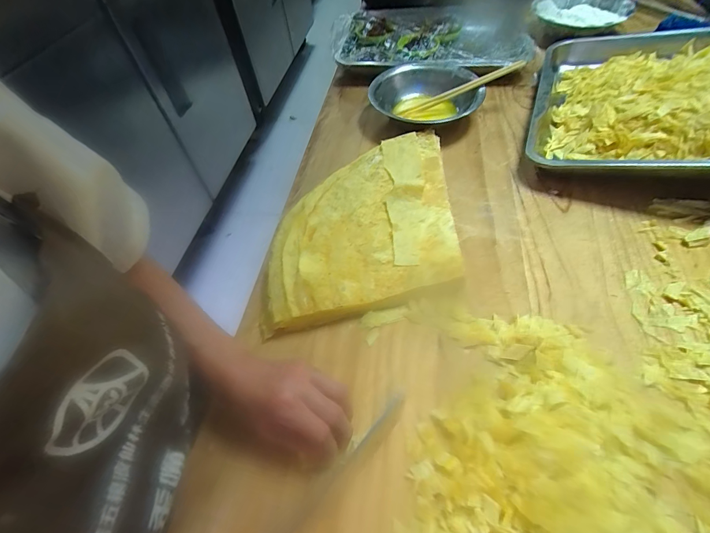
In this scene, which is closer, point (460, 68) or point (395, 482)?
point (395, 482)

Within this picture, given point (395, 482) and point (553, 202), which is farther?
point (553, 202)

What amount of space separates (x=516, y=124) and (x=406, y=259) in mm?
368

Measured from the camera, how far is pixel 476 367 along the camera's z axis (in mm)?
357

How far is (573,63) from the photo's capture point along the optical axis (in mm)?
686

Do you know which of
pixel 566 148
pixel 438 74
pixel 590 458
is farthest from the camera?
pixel 438 74

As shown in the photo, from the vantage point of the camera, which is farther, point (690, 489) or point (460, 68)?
point (460, 68)

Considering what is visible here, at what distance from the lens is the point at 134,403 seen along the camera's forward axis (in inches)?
7.74

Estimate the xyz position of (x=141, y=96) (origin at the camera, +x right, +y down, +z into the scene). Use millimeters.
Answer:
(-707, -565, 1143)

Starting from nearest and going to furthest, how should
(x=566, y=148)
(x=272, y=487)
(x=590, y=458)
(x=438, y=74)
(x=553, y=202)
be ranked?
(x=590, y=458) → (x=272, y=487) → (x=553, y=202) → (x=566, y=148) → (x=438, y=74)

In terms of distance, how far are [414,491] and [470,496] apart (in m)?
0.047

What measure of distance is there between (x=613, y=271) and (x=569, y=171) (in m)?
0.150

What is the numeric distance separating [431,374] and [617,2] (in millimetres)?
988

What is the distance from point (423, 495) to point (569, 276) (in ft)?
0.992

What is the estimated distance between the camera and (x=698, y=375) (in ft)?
1.107

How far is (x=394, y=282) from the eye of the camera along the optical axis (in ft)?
1.290

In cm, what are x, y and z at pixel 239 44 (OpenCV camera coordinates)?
(-52.7, -101.4, 157.2)

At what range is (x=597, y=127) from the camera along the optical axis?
0.530m

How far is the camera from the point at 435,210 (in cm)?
44.9

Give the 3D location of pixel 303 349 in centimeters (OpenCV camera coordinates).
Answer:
(-5.6, 9.1, 37.8)

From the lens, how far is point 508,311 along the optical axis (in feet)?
1.278

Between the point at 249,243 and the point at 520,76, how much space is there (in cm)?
130.5

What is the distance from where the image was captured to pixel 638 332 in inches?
14.66
